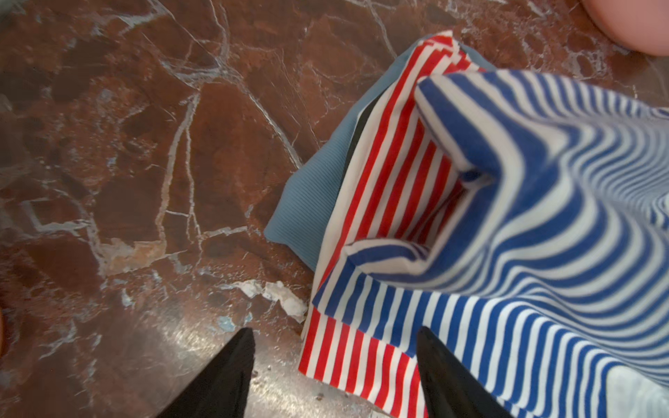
To get my fingers lined up with the plain blue cloth at (298, 222), which way and how far do I move sideways? Answer in meters.
left 0.021 metres
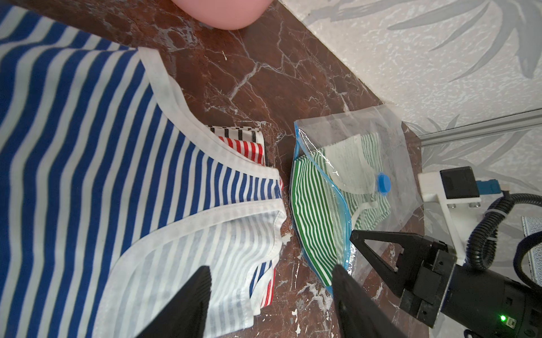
To get my fingers lined up with the green-striped cloth at (315, 208), which way and how far do I move sideways? Answer in meters.
right 0.074 metres
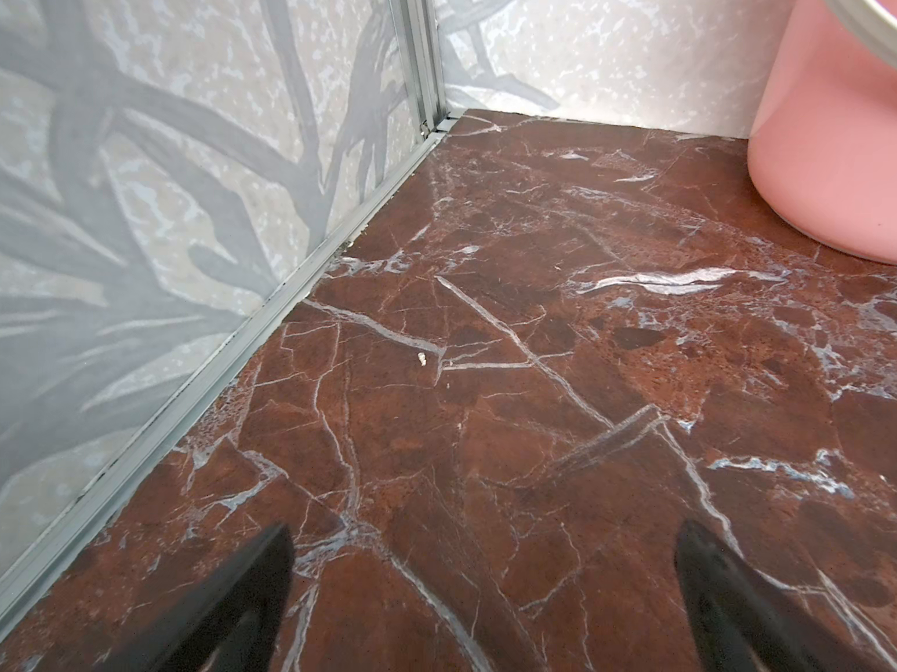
To get my fingers lined up with the pink bucket at (894, 166), which way and how far do I move sideways? Answer in meters.
right 0.210 metres
